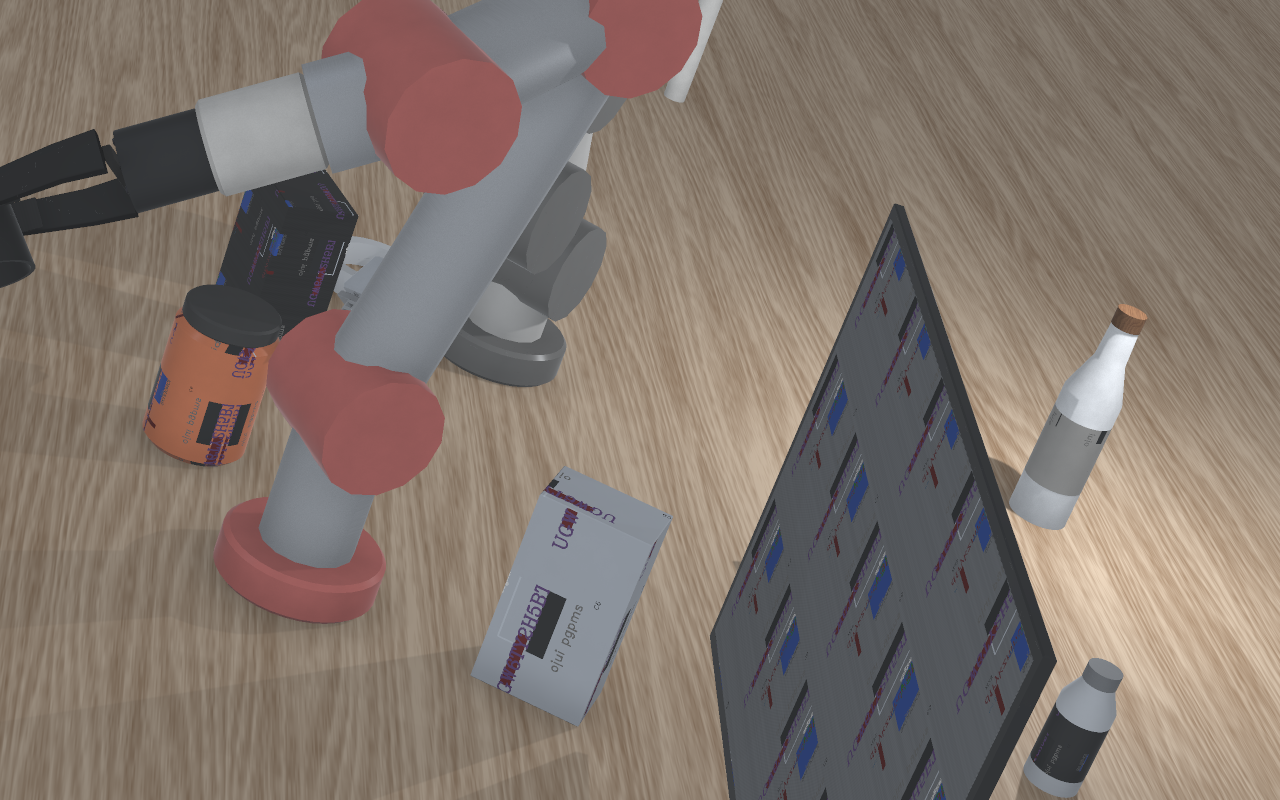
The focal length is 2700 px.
how far away is the surface at [613, 611] from the camera in this shot
Report lengths in metres. Roughly is fine. Leave out the unit.

2.0

In terms of distance to the camera, which is greater: the surface at [1216, 386] or the jar at pixel [212, 376]?

surface at [1216, 386]

Let me know the depth of the box at pixel [570, 595]. Report lengths in metres. Roughly is fine. Leave out the unit.

2.0

Tell me if the bottle at pixel [1075, 730] is beyond 1 m from the camera.

yep

